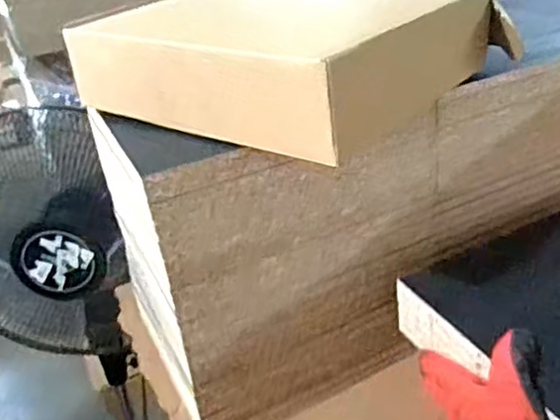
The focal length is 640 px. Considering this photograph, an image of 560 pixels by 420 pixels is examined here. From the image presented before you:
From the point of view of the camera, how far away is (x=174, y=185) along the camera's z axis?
51.8cm

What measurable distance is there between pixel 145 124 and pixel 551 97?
0.428m

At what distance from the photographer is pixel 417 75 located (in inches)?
21.63

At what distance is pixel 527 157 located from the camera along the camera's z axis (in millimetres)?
698

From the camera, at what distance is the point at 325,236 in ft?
1.999

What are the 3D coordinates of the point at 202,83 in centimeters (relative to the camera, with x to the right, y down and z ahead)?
(-6.6, -11.1, 56.1)

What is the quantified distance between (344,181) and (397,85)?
0.102 metres

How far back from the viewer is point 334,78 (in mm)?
440

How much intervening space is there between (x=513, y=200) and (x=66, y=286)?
668 mm

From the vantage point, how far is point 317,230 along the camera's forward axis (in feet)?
1.968

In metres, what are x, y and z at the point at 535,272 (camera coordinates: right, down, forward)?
(0.269, 0.066, 0.652)

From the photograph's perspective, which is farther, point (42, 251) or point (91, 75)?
point (42, 251)

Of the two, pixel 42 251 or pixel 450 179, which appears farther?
pixel 42 251

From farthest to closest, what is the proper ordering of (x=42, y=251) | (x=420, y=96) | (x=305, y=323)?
1. (x=42, y=251)
2. (x=305, y=323)
3. (x=420, y=96)

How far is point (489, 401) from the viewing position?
465 mm

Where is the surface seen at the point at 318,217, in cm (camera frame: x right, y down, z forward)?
(3.6, 0.6, 59.3)

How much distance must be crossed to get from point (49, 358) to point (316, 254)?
75.88 inches

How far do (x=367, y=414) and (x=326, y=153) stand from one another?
32.2 centimetres

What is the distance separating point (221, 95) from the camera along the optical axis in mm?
547

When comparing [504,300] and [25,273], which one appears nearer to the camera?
[504,300]

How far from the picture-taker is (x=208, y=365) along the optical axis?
603mm

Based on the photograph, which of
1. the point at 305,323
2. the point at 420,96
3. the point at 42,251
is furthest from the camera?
the point at 42,251

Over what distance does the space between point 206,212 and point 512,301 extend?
1.108ft
